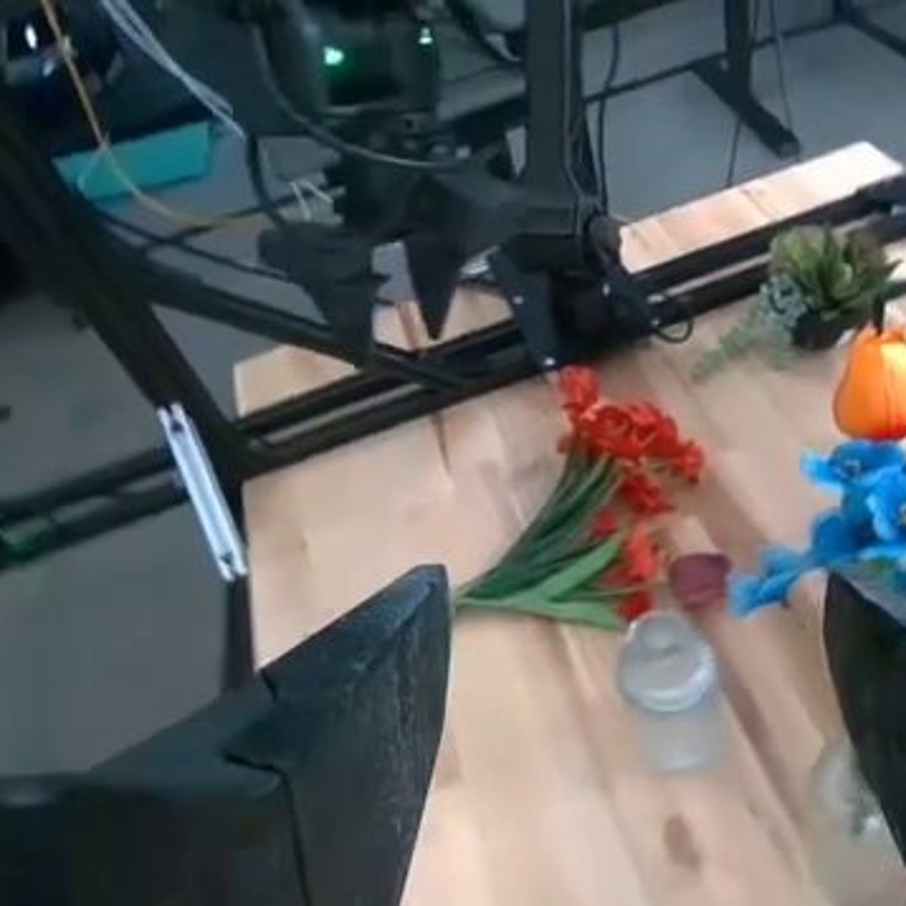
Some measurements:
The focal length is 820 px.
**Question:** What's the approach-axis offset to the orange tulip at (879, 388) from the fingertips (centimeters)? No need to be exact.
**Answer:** around 19 centimeters

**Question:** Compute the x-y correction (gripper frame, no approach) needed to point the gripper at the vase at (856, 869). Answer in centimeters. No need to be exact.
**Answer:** right by 15 centimeters / down by 33 centimeters

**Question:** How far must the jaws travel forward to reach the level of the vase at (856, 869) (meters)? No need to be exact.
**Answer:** around 0.26 meters

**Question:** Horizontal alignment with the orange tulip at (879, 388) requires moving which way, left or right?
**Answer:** right

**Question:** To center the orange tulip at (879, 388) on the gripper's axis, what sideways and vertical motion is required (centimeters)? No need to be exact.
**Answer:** right by 10 centimeters / down by 3 centimeters

